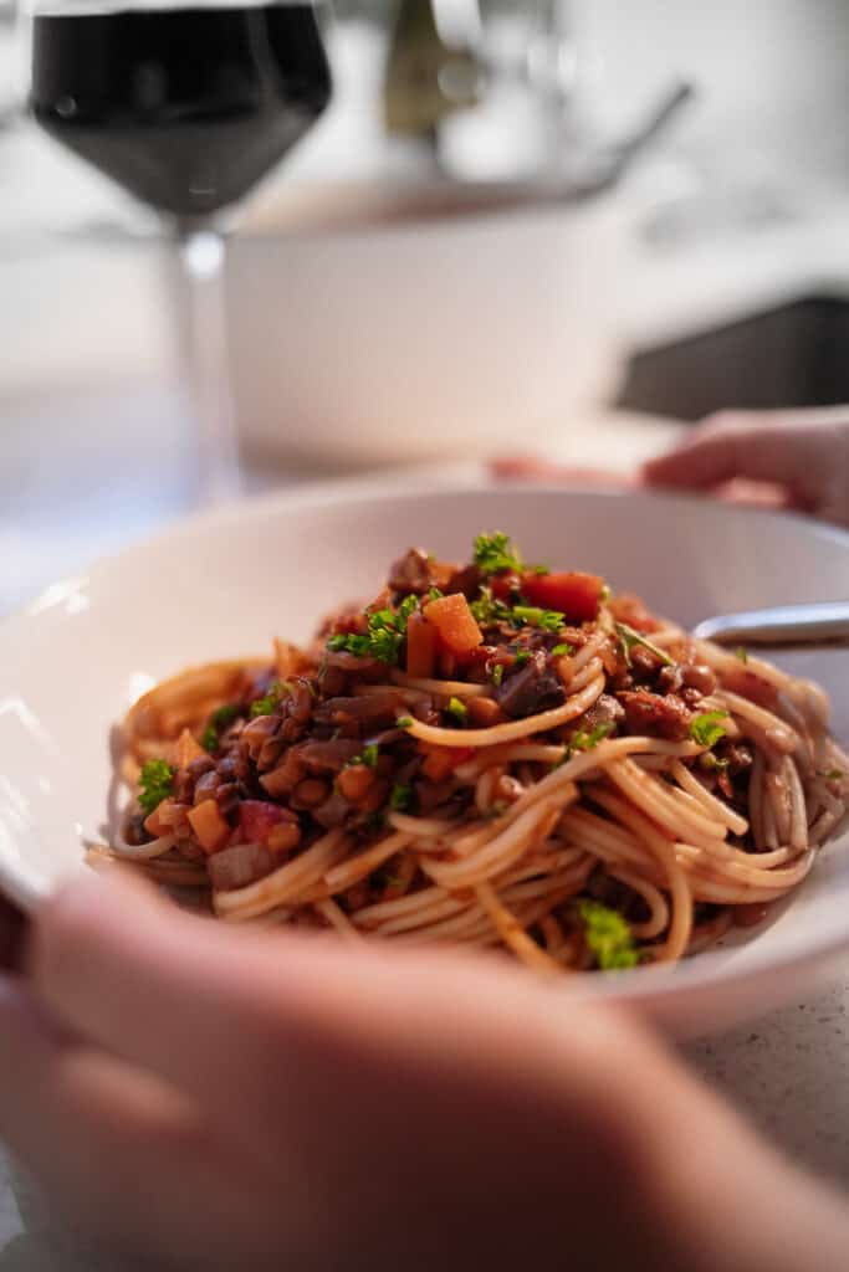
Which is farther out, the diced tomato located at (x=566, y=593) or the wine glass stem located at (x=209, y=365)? The wine glass stem, it's more distant.
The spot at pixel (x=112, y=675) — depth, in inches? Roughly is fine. 19 in or so.
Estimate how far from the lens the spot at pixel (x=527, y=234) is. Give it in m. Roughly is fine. Maybe 0.67 m.
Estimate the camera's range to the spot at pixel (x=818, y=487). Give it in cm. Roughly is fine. It's roughly 54 cm from the lens.
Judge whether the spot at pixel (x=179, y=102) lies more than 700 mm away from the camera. nope
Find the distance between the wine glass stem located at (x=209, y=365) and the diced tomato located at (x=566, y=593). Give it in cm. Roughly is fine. Close to 21 cm.
